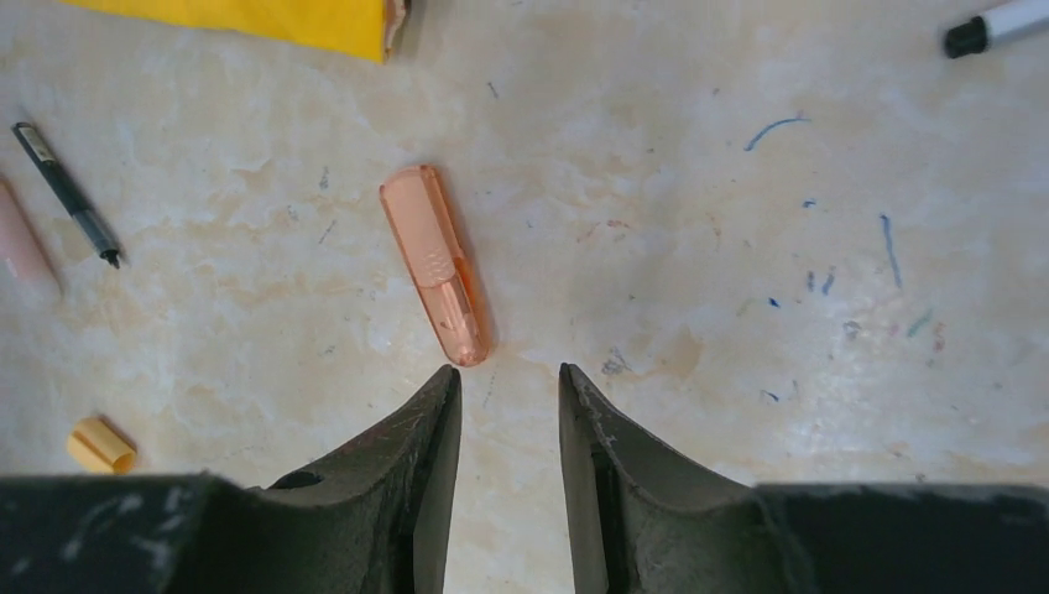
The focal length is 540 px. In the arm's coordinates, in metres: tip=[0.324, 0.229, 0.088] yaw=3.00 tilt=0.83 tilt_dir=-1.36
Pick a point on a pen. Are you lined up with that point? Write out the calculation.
Pen: at (78, 207)
Spot straight below the gripper: (576, 334)
Gap right in the picture ≈ -0.290 m
Gap up in the picture ≈ 0.056 m
Picture right, in the arm's axes = (cos(yaw), sin(yaw)) = (cos(3.00), sin(3.00)) = (-0.990, 0.141)
Picture up, in the arm's axes = (-sin(yaw), cos(yaw)) = (-0.141, -0.990)
Move = gap right * picture right + gap up * picture up = -0.290 * (-0.990, 0.141) + 0.056 * (-0.141, -0.990) = (0.279, -0.096) m
Target = tip + move = (0.324, 0.229) + (0.279, -0.096) = (0.603, 0.133) m
Length of the move = sqrt(0.279^2 + (-0.096)^2) = 0.295 m
Lined up (within 0.02 m)? 0.295 >= 0.02, so no
